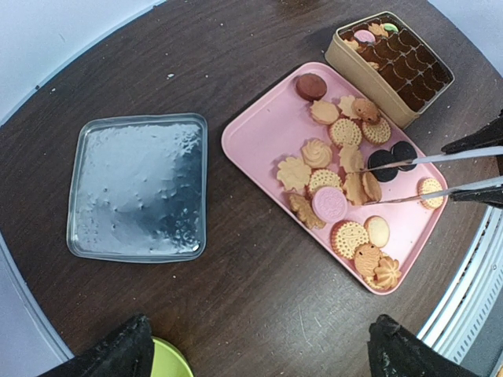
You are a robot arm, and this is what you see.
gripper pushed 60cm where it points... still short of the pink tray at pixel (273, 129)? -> No
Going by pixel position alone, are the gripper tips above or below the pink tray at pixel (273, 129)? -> Below
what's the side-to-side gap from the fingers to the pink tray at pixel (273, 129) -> Right by 0.6in
